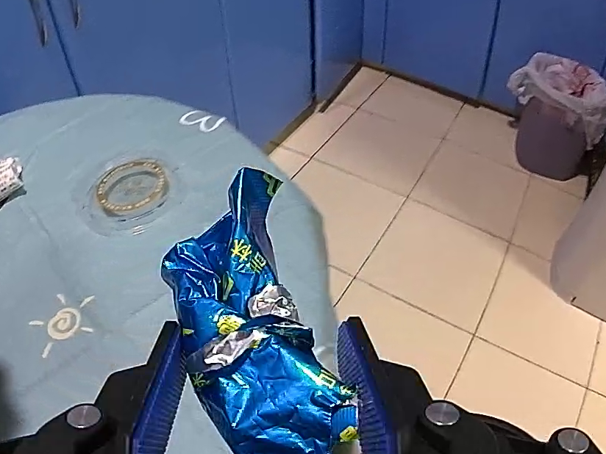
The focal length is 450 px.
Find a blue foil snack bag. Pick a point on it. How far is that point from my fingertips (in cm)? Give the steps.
Where the fingertips would meet: pixel (266, 339), depth ≈ 12.9 cm
Blue foil snack bag: pixel (276, 408), depth ≈ 9.7 cm
Forward = object depth − fingertip depth = 9.7 − 12.9 = -3.2 cm
Right of the fingertips ≈ 0.2 cm
Down from the fingertips ≈ 0.8 cm
Distance = √(forward² + right² + down²) = √((-3.2)² + 0.2² + 0.8²) = 3.3 cm
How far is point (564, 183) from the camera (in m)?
1.134
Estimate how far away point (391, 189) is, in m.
1.168
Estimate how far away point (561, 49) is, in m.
1.072
